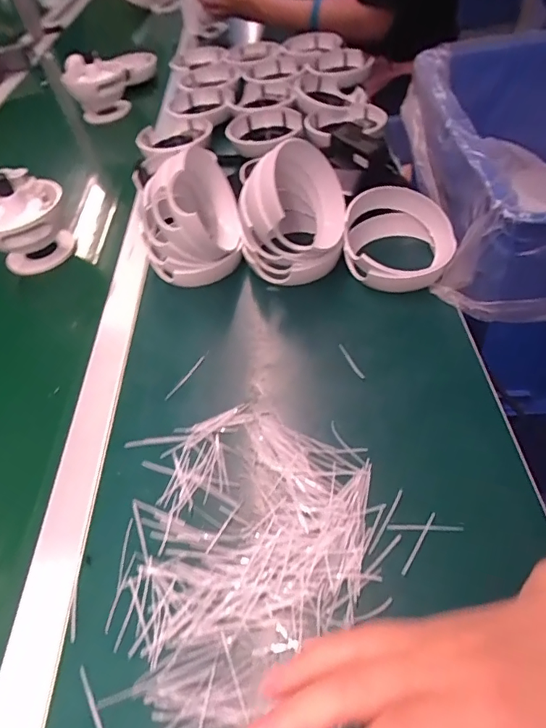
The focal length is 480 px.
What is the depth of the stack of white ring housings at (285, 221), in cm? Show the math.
Endpoints: (291, 138), (291, 286)
Real size: about 16.4 cm
Size in the image = 286 - 138 = 148 px
Distance = focal length * real size / size in the image = 480 * 16.4 / 148 = 53.2 cm
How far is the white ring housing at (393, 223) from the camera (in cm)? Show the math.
Endpoints: (343, 240), (456, 240)
Real size: about 12.3 cm
Size in the image = 456 - 343 = 113 px
Distance = focal length * real size / size in the image = 480 * 12.3 / 113 = 52.2 cm
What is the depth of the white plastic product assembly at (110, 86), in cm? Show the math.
Endpoints: (61, 77), (153, 76)
Real size: about 18.9 cm
Size in the image = sqrt((153 - 61)^2 + (77 - 76)^2) = 92 px
Distance = focal length * real size / size in the image = 480 * 18.9 / 92 = 98.6 cm
